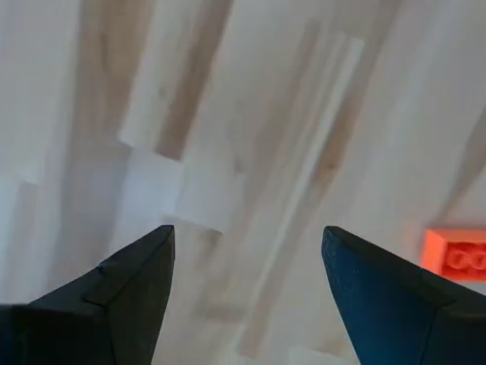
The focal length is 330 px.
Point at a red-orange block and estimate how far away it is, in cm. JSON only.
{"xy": [473, 254], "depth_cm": 22.6}
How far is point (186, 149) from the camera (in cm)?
22.2
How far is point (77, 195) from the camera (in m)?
0.23
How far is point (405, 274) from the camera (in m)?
0.07
